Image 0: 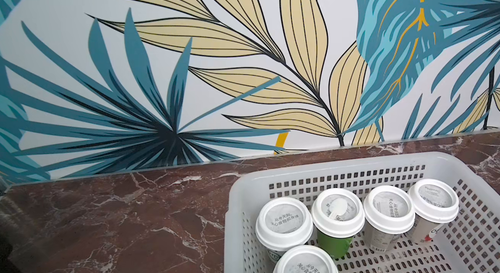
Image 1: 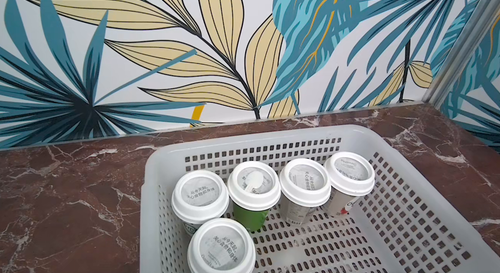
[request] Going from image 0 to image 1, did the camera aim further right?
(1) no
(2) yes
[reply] (2)
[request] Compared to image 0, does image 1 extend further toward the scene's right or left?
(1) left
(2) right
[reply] (2)
